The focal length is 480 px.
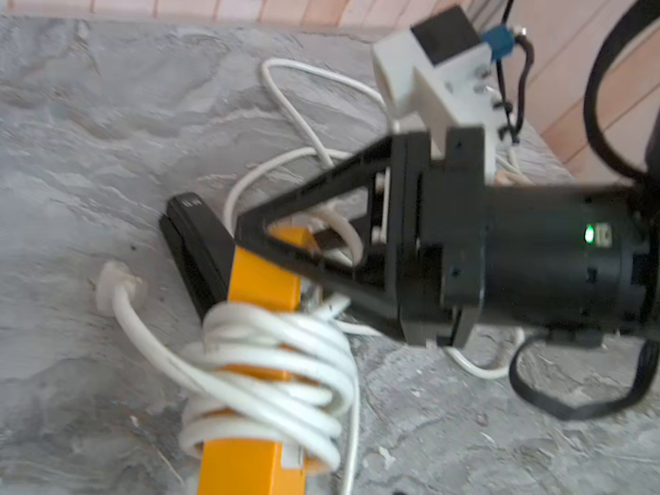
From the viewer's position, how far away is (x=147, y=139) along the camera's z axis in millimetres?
381

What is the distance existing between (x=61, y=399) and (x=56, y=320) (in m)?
0.05

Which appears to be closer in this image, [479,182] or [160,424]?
[479,182]

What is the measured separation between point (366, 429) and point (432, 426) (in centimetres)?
5.9

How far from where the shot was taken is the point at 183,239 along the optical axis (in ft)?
1.06

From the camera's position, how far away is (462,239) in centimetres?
16.7

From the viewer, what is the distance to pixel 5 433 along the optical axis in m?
0.23

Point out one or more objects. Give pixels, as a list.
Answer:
- white cord (272, 377)

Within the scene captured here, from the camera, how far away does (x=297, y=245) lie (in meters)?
0.19

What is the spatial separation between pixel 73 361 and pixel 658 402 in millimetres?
552

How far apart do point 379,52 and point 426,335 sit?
12.0 cm

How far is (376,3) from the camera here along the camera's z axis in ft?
2.23

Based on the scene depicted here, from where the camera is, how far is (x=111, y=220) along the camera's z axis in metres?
0.33

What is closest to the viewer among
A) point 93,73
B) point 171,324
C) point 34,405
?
point 34,405

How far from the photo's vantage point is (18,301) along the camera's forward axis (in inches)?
10.60

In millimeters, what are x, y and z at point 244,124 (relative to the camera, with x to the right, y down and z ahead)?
(-84, -109, 447)

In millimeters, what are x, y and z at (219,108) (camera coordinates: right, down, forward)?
(-107, -123, 443)

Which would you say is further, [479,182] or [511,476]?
[511,476]
